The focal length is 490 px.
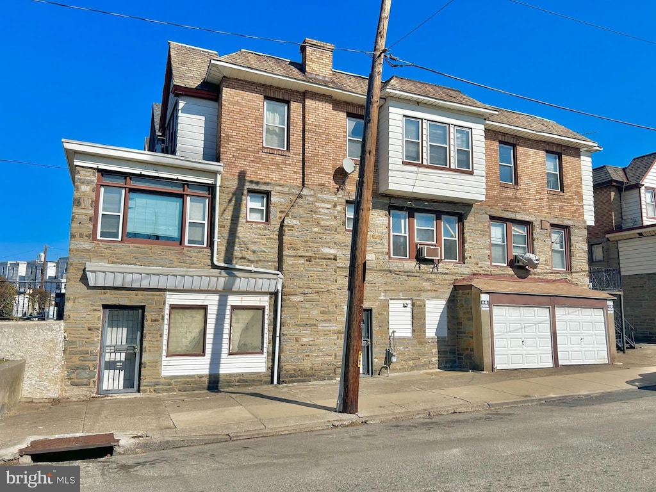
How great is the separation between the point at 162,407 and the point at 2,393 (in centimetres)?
305

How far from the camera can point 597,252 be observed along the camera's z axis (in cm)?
2477

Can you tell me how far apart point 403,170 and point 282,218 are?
449 cm

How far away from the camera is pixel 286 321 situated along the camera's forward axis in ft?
45.2

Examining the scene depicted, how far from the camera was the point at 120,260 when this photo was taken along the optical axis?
12.5 m

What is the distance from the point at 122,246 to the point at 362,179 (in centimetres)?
656

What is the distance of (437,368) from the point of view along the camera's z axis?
16328 millimetres

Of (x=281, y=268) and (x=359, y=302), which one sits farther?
(x=281, y=268)

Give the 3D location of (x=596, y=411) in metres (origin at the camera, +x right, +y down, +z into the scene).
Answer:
(5.47, 3.37, 9.89)

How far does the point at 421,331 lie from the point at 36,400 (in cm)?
1110

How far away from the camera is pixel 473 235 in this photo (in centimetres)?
1759

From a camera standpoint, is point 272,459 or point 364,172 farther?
point 364,172

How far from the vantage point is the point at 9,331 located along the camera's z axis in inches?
441

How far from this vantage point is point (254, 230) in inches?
555

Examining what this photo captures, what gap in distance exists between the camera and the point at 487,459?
6609 millimetres

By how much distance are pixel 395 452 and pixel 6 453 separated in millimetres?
5832

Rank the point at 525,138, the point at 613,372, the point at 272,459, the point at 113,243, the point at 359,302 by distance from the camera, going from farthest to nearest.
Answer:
the point at 525,138
the point at 613,372
the point at 113,243
the point at 359,302
the point at 272,459

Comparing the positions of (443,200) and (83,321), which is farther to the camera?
(443,200)

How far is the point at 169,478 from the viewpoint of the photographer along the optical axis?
6270 mm

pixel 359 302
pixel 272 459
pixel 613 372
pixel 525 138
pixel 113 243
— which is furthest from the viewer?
pixel 525 138

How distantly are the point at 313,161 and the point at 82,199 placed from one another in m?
6.54

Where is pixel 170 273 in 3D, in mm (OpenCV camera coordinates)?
(-4065, 720, 12555)

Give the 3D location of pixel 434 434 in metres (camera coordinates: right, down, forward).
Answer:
(1.85, 3.28, 8.46)
